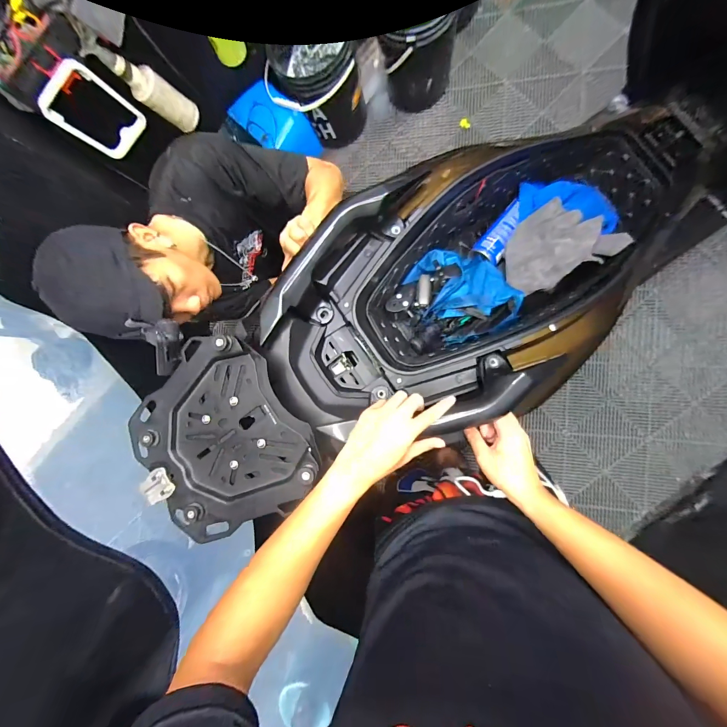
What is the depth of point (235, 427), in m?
0.451
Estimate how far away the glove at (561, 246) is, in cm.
63.6
